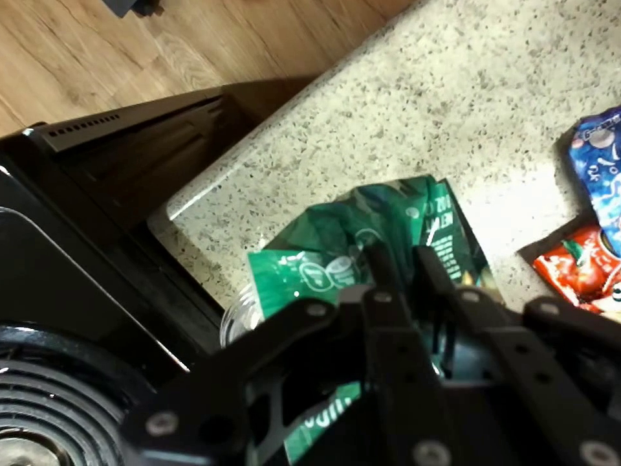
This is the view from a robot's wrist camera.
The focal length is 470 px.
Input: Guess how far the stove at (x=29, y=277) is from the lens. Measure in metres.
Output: 0.30
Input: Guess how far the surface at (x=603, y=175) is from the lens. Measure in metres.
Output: 0.33
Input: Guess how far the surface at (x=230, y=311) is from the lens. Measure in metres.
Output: 0.29
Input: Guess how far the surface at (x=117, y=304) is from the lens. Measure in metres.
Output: 0.30
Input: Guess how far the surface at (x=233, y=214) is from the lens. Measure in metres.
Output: 0.36
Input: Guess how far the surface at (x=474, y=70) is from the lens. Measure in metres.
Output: 0.33
